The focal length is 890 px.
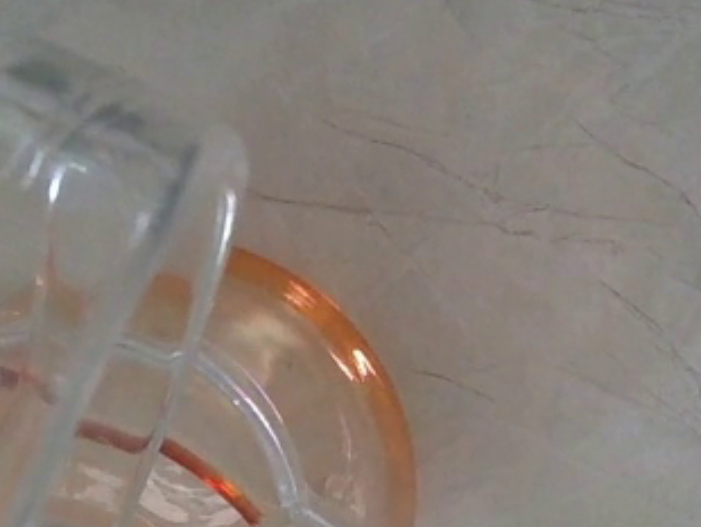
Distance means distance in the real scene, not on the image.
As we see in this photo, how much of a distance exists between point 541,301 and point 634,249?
22 mm

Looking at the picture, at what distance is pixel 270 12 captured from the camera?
18.4cm

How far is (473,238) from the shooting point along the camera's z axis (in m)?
0.19

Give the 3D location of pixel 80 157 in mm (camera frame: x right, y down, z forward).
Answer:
(-57, -22, 188)

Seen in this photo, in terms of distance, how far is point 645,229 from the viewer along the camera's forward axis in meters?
0.19

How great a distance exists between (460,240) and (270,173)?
1.66 inches

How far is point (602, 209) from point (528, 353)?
0.111 feet

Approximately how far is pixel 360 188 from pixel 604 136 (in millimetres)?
51

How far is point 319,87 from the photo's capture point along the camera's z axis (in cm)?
18.5

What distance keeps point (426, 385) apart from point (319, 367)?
0.02 m

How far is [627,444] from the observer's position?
192 millimetres

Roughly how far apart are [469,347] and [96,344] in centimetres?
8.0

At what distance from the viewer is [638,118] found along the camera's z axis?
18.5 cm

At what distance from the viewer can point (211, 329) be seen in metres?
0.19

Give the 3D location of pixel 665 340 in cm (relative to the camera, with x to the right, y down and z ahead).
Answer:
(6.7, 1.6, 19.0)

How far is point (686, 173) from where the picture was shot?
0.19 m

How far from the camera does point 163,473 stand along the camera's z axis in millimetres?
190

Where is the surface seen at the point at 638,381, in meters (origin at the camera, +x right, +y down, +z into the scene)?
(0.062, 0.025, 0.190)
